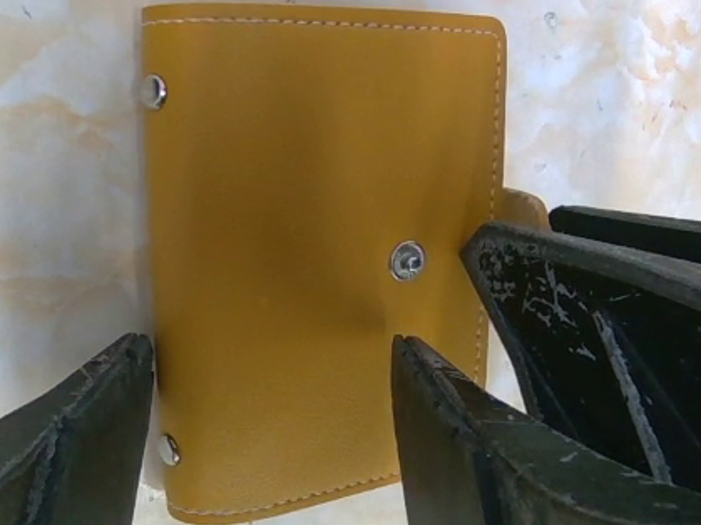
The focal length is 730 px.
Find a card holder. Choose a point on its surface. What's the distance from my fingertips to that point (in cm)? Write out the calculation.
Where the fingertips would meet: pixel (266, 354), depth ≈ 14.9 cm
Card holder: pixel (298, 246), depth ≈ 15.2 cm
Forward = object depth − fingertip depth = 15.2 − 14.9 = 0.3 cm
Right of the fingertips ≈ 0.7 cm
Down from the fingertips ≈ -2.2 cm
Total distance = √(forward² + right² + down²) = √(0.3² + 0.7² + (-2.2)²) = 2.3 cm
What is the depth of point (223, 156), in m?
0.14
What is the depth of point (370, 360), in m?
0.16
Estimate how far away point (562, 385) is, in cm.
13.6
